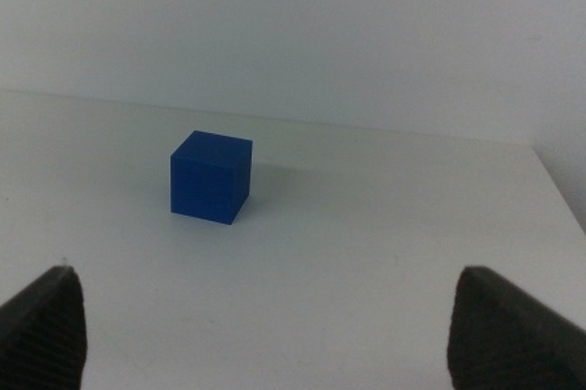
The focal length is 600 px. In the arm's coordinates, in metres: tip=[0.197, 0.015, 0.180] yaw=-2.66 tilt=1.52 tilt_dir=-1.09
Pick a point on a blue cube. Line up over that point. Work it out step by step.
Blue cube: at (209, 176)
Where the gripper would land: below the image
Error right in the image ≈ -0.023 m
Error up in the image ≈ 0.309 m
Image right, in the arm's axes = (cos(yaw), sin(yaw)) = (cos(-2.66), sin(-2.66)) = (-0.886, -0.463)
Image up, in the arm's axes = (-sin(yaw), cos(yaw)) = (0.463, -0.886)
Move = error right × image right + error up × image up = -0.023 × (-0.886, -0.463) + 0.309 × (0.463, -0.886) = (0.163, -0.263) m
New position = tip + move = (0.197, 0.015) + (0.163, -0.263) = (0.360, -0.248) m
Distance to move = √(0.163² + (-0.263)²) = 0.309 m
Lined up before the move (within 0.02 m)? 0.309 ≥ 0.02, so no
